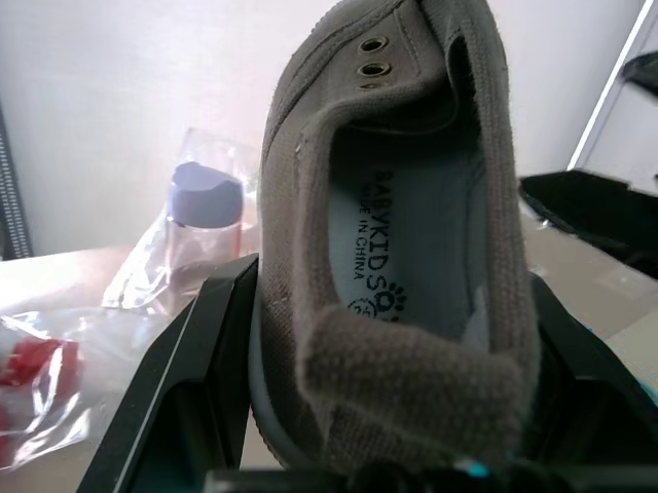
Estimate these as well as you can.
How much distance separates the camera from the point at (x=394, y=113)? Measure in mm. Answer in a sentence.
The distance between the camera and the point at (x=394, y=113) comes out to 86 mm.
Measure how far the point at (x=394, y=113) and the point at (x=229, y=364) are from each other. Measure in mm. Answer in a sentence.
Measured point to point, the point at (x=394, y=113) and the point at (x=229, y=364) are 60 mm apart.
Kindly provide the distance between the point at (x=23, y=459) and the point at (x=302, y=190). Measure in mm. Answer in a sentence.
A straight line from the point at (x=23, y=459) to the point at (x=302, y=190) would be 308 mm long.
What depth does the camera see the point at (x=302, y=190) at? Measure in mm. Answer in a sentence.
The point at (x=302, y=190) appears at a camera distance of 69 mm.
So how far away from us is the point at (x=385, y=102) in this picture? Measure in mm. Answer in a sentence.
The z-distance from the camera to the point at (x=385, y=102) is 81 mm.
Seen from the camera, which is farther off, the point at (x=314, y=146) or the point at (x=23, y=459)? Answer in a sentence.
In this photo, of the point at (x=314, y=146) and the point at (x=23, y=459), the more distant one is the point at (x=23, y=459).
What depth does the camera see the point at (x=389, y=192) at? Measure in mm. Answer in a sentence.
Judging by eye, the point at (x=389, y=192) is 106 mm from the camera.
